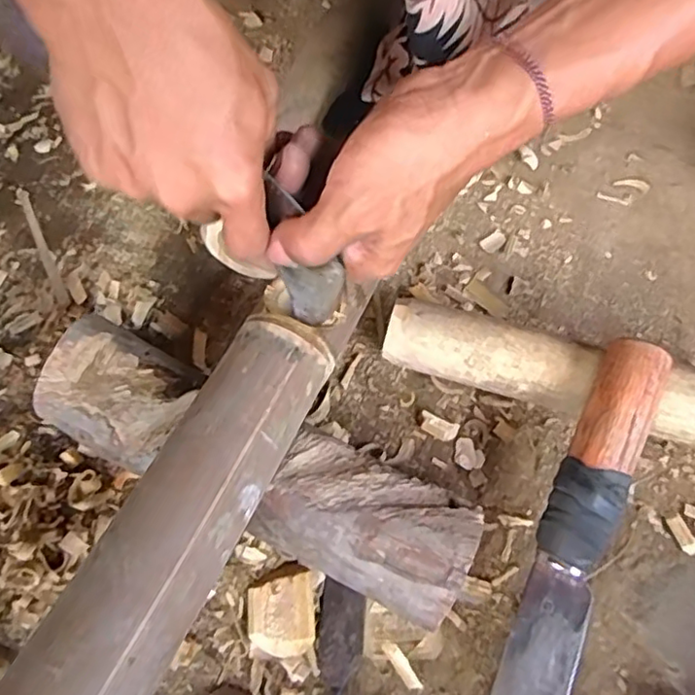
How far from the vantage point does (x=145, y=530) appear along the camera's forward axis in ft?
0.878

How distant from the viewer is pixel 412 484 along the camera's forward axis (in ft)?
1.163

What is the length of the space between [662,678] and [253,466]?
257 millimetres

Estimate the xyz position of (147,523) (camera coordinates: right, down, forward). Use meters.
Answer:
(-0.089, 0.078, 0.269)

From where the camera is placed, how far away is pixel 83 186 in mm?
497

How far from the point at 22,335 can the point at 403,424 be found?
0.278 metres

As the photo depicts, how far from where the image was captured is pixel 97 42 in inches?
8.72

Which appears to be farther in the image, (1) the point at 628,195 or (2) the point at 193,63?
(1) the point at 628,195

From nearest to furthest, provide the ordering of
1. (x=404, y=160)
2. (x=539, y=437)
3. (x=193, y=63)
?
(x=193, y=63) → (x=404, y=160) → (x=539, y=437)

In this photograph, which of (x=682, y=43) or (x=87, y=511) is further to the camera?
(x=87, y=511)

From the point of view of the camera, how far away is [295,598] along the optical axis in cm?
35.7

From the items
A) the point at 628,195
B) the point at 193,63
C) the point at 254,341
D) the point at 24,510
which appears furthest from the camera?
the point at 628,195

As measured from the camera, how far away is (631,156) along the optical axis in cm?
52.9

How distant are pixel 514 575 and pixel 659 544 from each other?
0.092 metres

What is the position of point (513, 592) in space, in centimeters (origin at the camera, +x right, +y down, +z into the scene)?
(9.9, 14.7, 36.9)

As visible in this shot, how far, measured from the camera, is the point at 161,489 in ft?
0.920

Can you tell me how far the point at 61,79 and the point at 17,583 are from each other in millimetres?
278

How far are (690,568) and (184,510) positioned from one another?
0.987 feet

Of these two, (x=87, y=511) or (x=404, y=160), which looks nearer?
(x=404, y=160)

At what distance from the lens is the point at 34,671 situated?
0.760 feet

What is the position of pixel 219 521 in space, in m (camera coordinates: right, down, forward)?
(-0.059, 0.081, 0.282)

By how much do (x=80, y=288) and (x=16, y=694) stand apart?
0.974 feet

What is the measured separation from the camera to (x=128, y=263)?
0.466m
